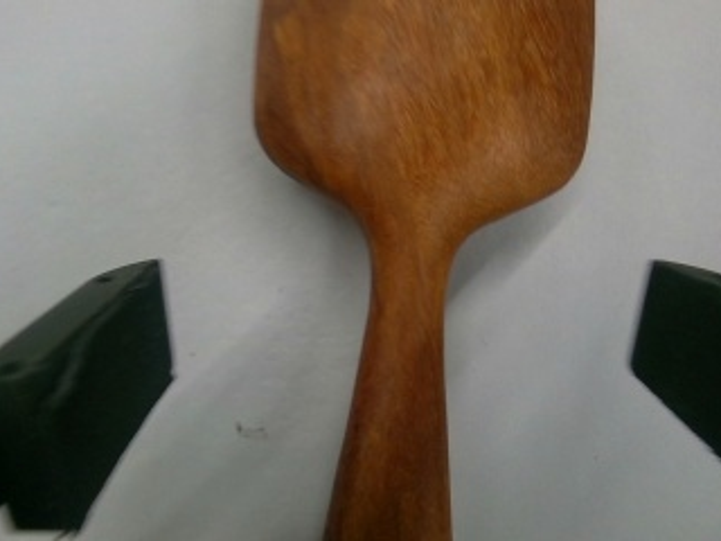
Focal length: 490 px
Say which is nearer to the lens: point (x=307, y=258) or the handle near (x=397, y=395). the handle near (x=397, y=395)
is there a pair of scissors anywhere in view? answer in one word no
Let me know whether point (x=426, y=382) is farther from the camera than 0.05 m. yep
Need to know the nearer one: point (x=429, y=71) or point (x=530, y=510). point (x=429, y=71)
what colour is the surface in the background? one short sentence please the surface is a pale greyish white.
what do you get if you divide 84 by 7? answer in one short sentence 84 divided by 7 is 12.
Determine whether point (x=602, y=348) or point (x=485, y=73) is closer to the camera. point (x=485, y=73)
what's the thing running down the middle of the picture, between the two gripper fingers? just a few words a wooden spatula
